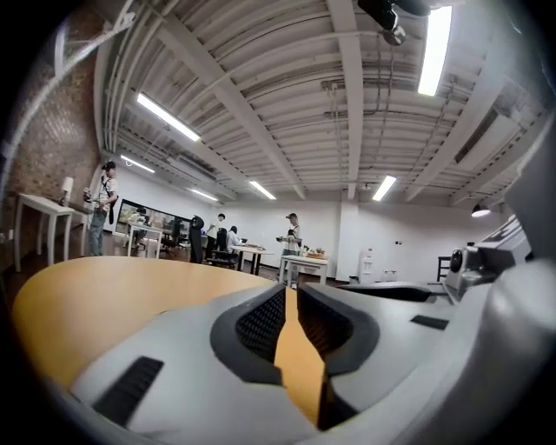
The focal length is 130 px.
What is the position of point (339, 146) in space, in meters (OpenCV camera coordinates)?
(1.029, -1.411, 2.251)

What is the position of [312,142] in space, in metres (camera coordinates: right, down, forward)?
(0.510, -1.504, 2.316)

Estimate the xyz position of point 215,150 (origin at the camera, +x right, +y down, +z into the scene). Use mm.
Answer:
(-1786, -1720, 2838)

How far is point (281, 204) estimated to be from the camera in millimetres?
4714

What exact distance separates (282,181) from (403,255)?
4.309 m

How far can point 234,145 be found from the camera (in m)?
2.634

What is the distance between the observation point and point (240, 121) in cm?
168.1

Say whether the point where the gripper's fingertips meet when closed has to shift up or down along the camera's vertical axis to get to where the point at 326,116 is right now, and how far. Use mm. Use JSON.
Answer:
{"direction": "up", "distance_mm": 1661}

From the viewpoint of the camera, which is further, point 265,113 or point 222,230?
point 222,230

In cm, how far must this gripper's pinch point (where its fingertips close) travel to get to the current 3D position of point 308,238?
413.7

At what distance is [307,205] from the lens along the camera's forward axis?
172.23 inches

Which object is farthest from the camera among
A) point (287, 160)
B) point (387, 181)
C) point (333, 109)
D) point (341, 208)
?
point (341, 208)

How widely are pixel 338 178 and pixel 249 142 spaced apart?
2.482 meters

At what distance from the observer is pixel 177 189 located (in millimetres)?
4033

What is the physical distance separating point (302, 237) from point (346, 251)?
4.634ft

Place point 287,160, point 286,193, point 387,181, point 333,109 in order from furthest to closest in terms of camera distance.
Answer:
point 286,193 → point 287,160 → point 387,181 → point 333,109

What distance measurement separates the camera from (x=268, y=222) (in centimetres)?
473.8

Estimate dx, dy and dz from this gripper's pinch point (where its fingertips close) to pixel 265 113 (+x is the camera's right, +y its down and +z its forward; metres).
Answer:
(-0.348, -1.790, 1.683)

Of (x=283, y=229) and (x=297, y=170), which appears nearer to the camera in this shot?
(x=297, y=170)

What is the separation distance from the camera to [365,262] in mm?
3057

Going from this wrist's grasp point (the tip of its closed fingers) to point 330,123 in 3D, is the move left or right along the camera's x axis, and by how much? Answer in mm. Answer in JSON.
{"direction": "right", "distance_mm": 722}

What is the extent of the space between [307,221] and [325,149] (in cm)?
237.8

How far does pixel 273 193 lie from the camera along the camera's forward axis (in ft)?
16.178

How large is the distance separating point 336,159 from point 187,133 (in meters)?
2.915

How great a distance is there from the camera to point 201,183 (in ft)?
14.268

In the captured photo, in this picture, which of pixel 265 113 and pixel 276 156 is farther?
pixel 276 156

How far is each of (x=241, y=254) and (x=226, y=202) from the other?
353.3 centimetres
